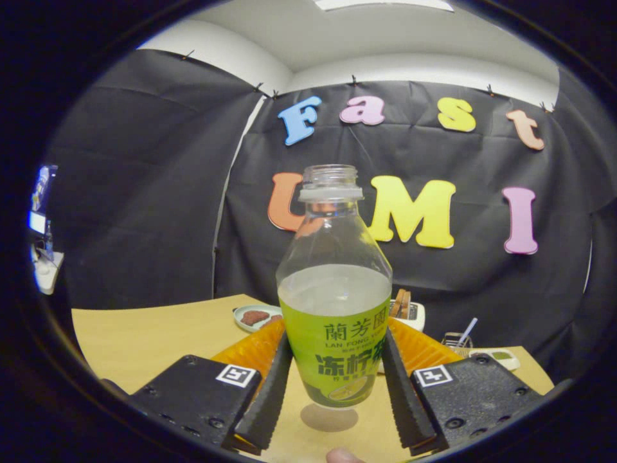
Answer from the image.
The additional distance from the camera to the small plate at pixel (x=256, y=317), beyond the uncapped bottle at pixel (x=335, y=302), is 532 millimeters.
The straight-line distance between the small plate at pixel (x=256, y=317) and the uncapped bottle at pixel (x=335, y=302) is 634 millimeters.
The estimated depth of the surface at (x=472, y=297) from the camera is 523 millimeters.
